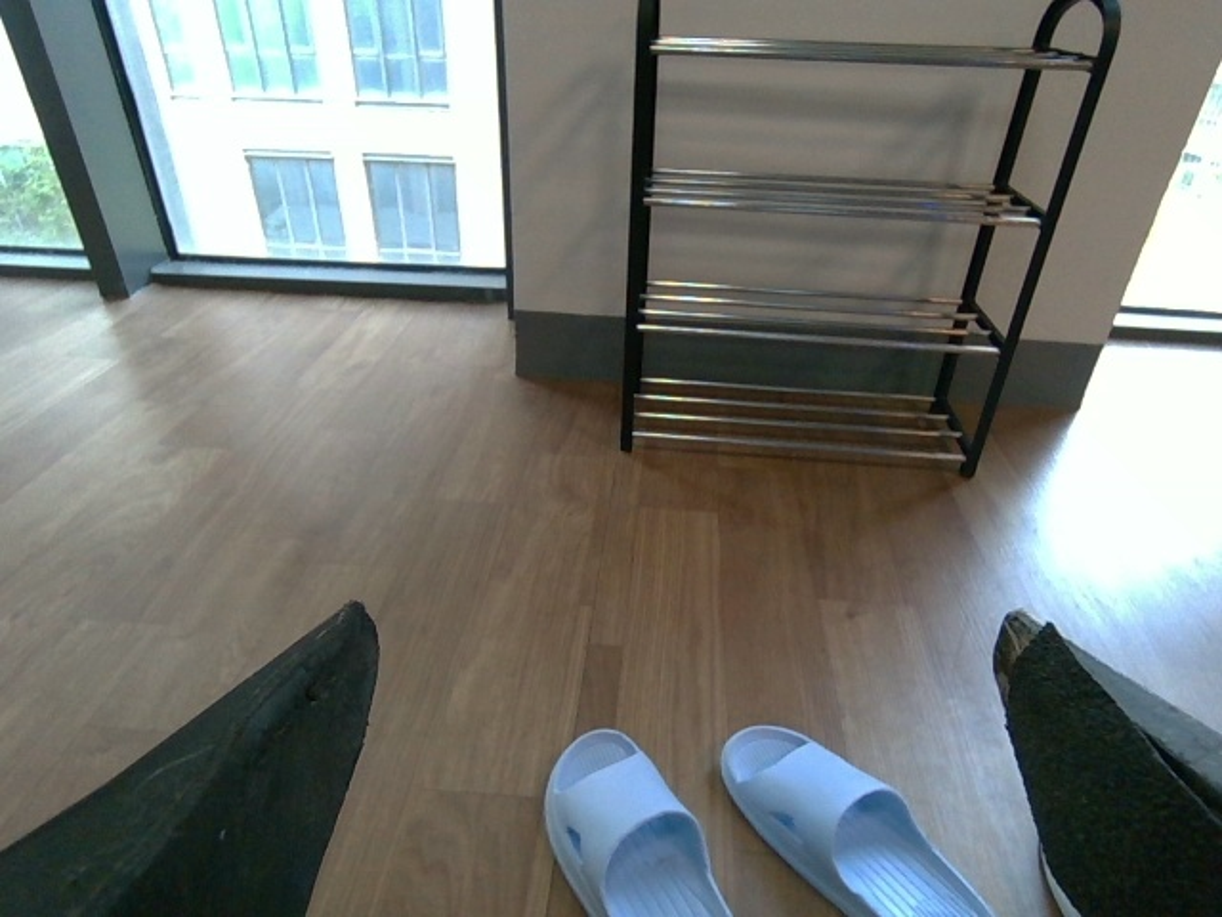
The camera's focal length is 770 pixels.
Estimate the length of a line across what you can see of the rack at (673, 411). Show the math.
True span ≈ 50.6 cm
Opposite edges: (631, 221), (1051, 239)
Apparent span = √((1051 - 631)² + (239 - 221)²) = 420 px
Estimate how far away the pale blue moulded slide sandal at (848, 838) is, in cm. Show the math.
True span ≈ 9.4 cm
Opposite edges: (808, 880), (894, 793)
Apparent span = √((894 - 808)² + (880 - 793)²) = 122 px
Distance from the camera = focal length · true span / apparent span = 770 · 9.4 / 122 = 59.3 cm
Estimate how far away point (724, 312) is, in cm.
121.4
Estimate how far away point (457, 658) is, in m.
0.760
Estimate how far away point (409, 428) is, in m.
1.148
